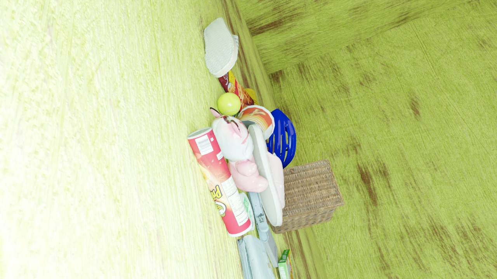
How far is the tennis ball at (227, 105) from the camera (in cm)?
98.8
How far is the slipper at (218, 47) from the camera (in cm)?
105.9
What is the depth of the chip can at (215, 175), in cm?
68.8
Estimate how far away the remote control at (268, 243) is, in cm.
100.5
